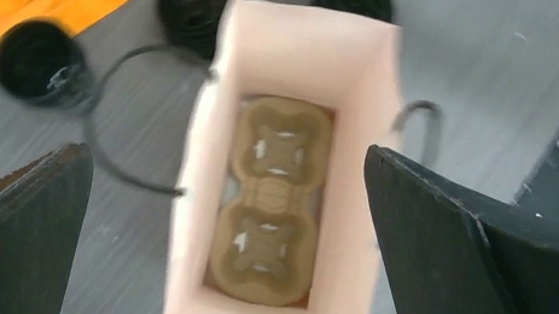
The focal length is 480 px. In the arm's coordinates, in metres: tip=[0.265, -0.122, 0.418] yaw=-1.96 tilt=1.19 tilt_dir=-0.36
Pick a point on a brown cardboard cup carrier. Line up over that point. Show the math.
Brown cardboard cup carrier: at (268, 199)
Going straight down, the gripper lands at: (258, 220)
Offset right in the picture ≈ 0.013 m
Offset up in the picture ≈ 0.021 m
Picture right, in the arm's axes = (cos(yaw), sin(yaw)) = (cos(-1.96), sin(-1.96)) = (-0.379, -0.925)
Picture up, in the arm's axes = (-sin(yaw), cos(yaw)) = (0.925, -0.379)
Move = offset right * picture right + offset up * picture up = 0.013 * (-0.379, -0.925) + 0.021 * (0.925, -0.379) = (0.014, -0.020) m
Target = tip + move = (0.265, -0.122) + (0.014, -0.020) = (0.279, -0.142) m
Distance to move = sqrt(0.014^2 + (-0.020)^2) = 0.024 m
Lined up already (within 0.02 m)? 0.024 >= 0.02, so no
